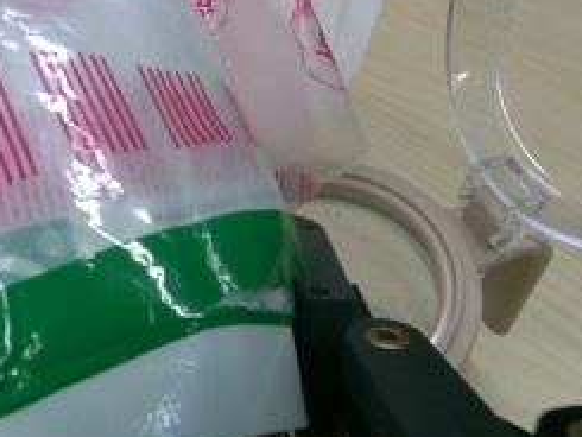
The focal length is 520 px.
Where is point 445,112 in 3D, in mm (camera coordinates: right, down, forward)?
(86, -60, 305)

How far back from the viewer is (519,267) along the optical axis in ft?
0.514

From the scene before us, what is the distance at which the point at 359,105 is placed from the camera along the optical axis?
311 millimetres

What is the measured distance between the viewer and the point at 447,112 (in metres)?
0.305

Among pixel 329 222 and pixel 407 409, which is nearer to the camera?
pixel 407 409

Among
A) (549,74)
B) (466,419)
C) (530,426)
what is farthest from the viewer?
(549,74)

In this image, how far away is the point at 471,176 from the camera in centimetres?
14.1

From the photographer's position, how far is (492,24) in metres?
0.134

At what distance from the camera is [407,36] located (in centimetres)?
35.2

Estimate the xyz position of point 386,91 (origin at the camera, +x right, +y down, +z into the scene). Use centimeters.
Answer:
(5.6, -7.6, 31.8)

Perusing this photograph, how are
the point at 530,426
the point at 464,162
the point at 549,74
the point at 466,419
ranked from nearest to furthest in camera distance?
the point at 466,419 → the point at 530,426 → the point at 464,162 → the point at 549,74

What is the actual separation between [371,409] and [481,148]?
9.3 cm

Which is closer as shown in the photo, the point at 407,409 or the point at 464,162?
the point at 407,409

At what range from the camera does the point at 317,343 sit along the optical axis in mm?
78

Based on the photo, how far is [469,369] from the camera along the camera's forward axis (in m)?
0.215

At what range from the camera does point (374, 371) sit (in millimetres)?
66

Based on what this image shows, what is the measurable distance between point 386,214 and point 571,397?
0.117 metres

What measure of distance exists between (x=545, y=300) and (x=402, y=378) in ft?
0.631

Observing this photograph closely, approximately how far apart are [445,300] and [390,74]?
22.6cm

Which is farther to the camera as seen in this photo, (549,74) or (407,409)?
(549,74)

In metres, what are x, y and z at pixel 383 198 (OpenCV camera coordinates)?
(0.026, -0.006, 0.152)

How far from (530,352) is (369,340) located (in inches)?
6.81

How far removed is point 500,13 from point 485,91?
19mm
